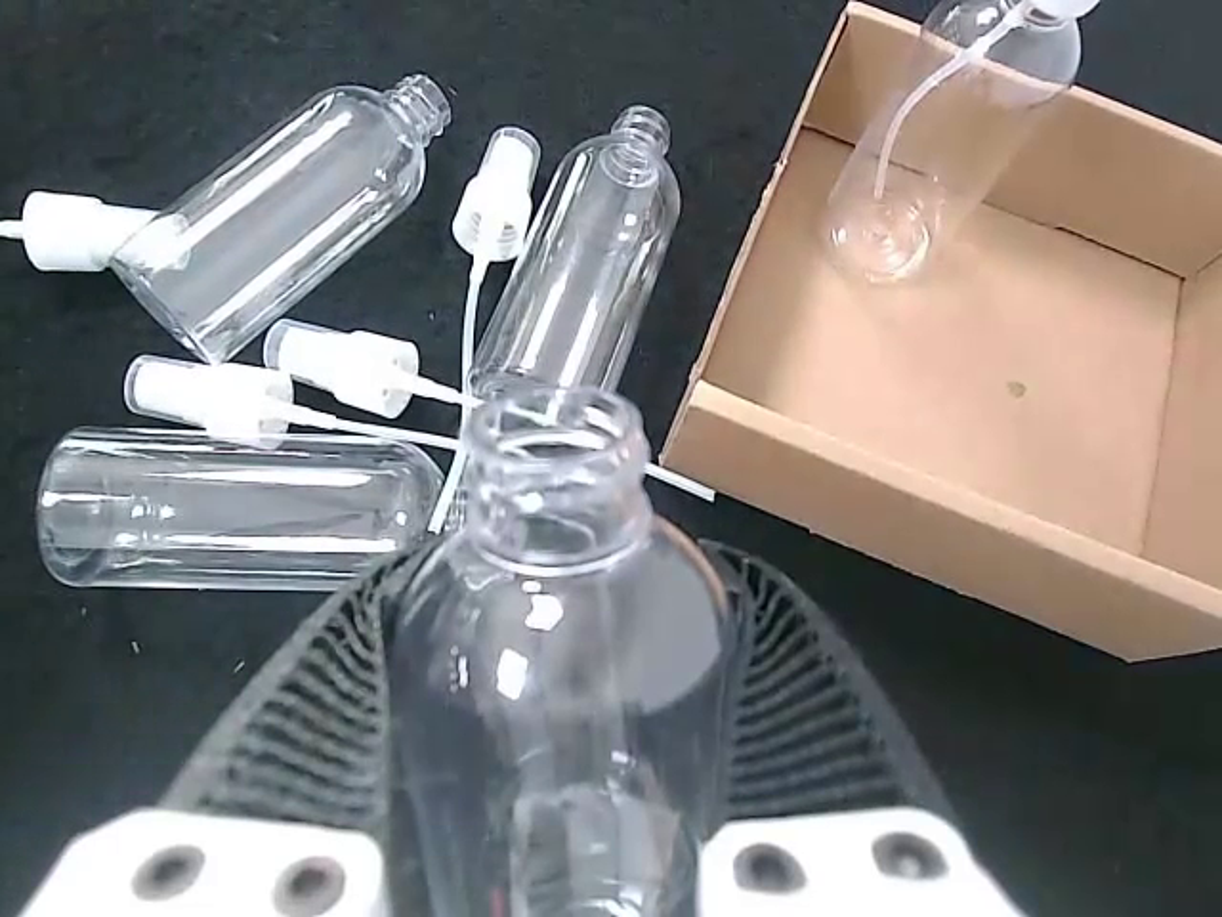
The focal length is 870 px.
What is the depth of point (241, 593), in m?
0.240
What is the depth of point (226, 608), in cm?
23.9
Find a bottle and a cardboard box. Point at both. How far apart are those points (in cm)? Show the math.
Bottle: pixel (226, 258), depth ≈ 24.8 cm
Cardboard box: pixel (999, 425), depth ≈ 28.4 cm
Gap across the image ≈ 24.1 cm
Depth gap = 28.4 - 24.8 = 3.6 cm
Straight-line distance = √(gap across the image² + depth gap²) = √(24.1² + 3.6²) = 24.4 cm
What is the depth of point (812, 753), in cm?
9.3
